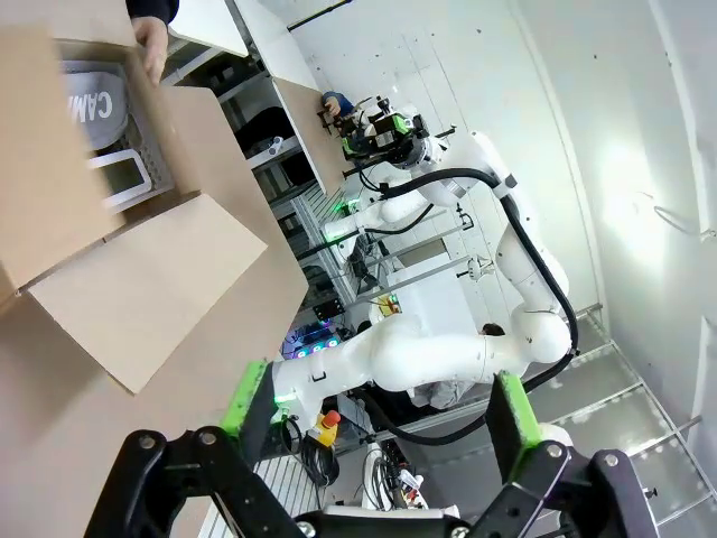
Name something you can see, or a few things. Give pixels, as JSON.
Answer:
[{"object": "box", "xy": [146, 280]}]

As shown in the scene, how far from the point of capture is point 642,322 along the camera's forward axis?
95.20 inches

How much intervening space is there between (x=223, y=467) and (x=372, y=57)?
127.53 inches

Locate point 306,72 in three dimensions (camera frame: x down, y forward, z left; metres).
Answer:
(-1.247, 2.281, 0.324)

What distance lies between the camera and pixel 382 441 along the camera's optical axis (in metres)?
1.181

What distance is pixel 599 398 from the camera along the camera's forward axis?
2.570 m

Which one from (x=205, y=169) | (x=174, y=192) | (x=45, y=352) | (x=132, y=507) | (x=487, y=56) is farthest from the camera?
(x=487, y=56)

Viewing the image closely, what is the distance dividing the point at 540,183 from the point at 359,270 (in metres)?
1.859

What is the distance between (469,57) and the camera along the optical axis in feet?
8.924

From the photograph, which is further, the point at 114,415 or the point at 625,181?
the point at 625,181

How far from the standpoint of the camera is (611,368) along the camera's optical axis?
2750 mm

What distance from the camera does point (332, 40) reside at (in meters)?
2.810

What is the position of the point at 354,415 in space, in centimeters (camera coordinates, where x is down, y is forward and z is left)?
(73.8, 205.5, 2.4)

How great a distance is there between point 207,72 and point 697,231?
3.306 metres

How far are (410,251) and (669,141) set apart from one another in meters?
1.701

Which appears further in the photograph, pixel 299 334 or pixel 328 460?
pixel 299 334

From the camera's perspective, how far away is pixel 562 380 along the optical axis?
290.1 cm

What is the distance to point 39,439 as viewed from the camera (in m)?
0.280
